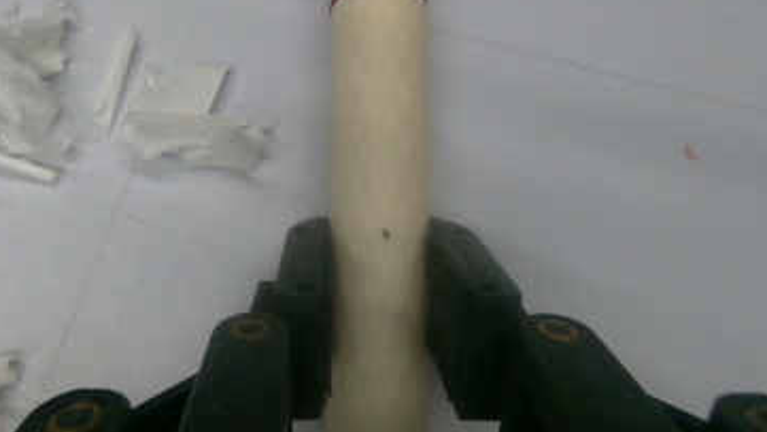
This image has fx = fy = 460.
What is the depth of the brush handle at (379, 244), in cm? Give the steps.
True size ≈ 1.7 cm
Edge pixels: (333, 244), (423, 245)
Size in pixels = √((423 - 333)² + (245 - 244)²) = 90 px
Distance = focal length · true size / size in pixels = 460 · 1.7 / 90 = 8.7 cm
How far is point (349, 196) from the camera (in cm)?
9.0
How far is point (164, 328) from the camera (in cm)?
11.1
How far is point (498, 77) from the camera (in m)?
0.12
